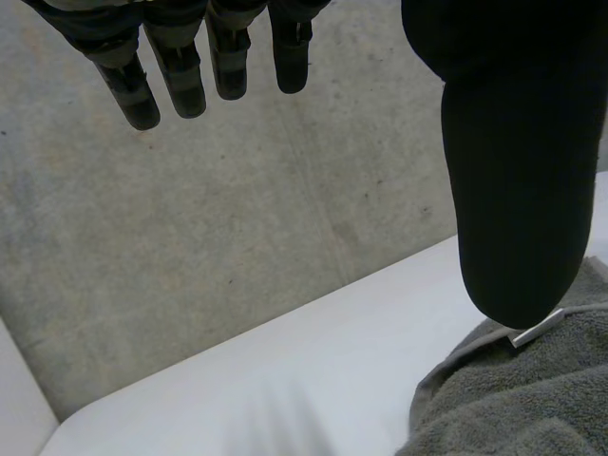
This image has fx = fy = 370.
Work out how far the spot at (60, 201) is from the camera's viewpoint. Use millimeters.
about 616mm

What's the difference between how far the spot at (416, 96) is and how far the spot at (66, 97) is from the camera? Use millimeters.
about 149mm

does the spot at (362, 164) sit further than 370mm away from the lens
Answer yes or no.
yes

